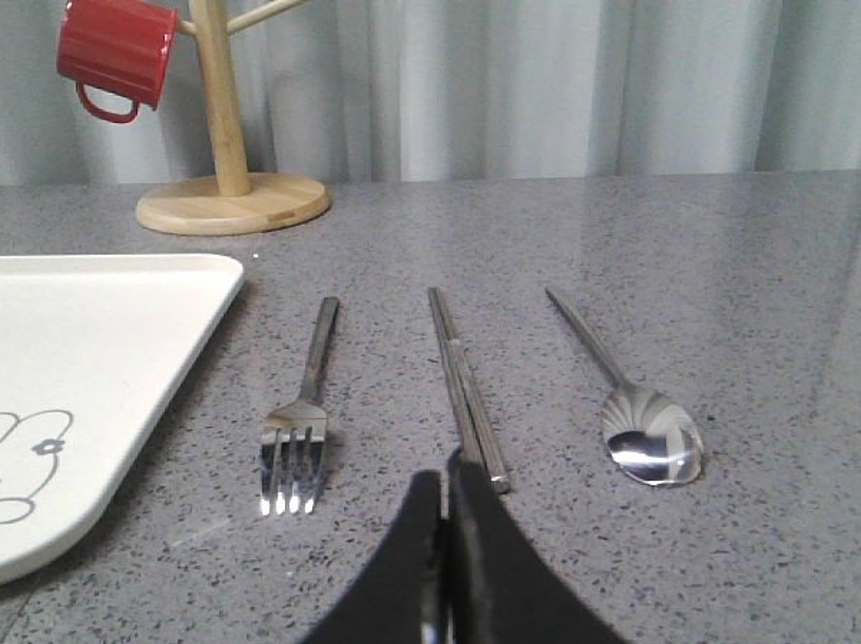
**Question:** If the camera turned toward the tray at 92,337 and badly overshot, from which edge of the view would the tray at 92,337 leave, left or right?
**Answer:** right

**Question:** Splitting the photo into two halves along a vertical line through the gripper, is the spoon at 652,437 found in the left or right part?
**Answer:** right

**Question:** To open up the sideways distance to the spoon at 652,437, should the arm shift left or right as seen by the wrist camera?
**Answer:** left

